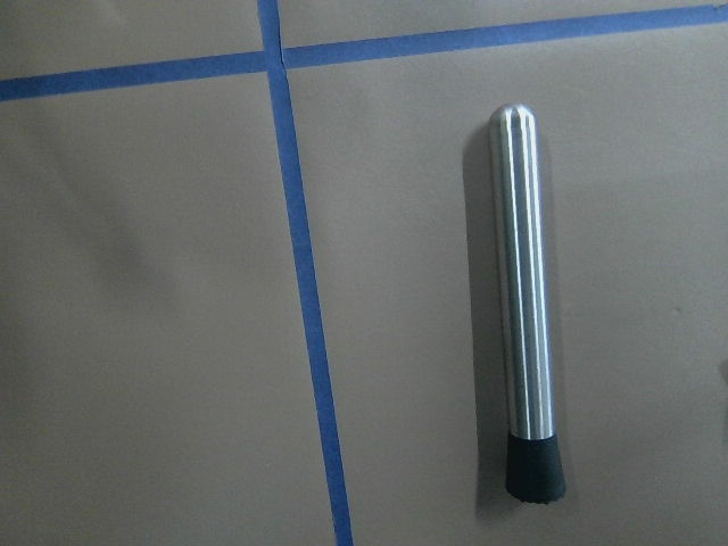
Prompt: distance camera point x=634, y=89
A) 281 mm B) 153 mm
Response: A) 281 mm

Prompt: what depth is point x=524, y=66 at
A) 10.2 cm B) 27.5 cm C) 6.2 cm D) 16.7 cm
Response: B) 27.5 cm

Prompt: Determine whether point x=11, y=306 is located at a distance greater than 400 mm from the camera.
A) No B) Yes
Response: A) No

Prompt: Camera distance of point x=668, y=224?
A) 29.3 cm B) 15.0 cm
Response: A) 29.3 cm

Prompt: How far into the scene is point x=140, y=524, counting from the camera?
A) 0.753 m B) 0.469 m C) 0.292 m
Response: C) 0.292 m

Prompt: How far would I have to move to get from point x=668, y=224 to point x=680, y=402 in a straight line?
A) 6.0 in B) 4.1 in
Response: B) 4.1 in

